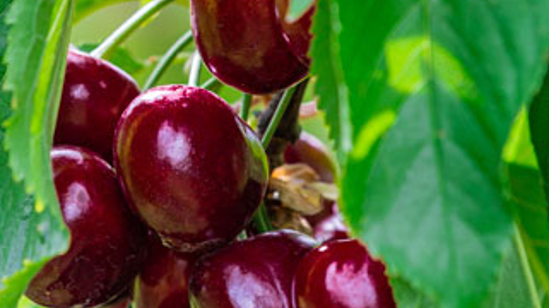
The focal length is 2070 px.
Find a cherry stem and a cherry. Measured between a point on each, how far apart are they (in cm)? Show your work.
Cherry stem: pixel (139, 19), depth ≈ 35.8 cm
Cherry: pixel (190, 166), depth ≈ 30.2 cm
Offset in the image plane ≈ 2.7 cm
Depth offset = 35.8 - 30.2 = 5.6 cm
Straight-line distance = √(offset in the image plane² + depth offset²) = √(2.7² + 5.6²) = 6.2 cm
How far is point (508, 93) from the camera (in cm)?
24.5
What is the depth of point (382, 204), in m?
0.24
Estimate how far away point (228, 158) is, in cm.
30.6
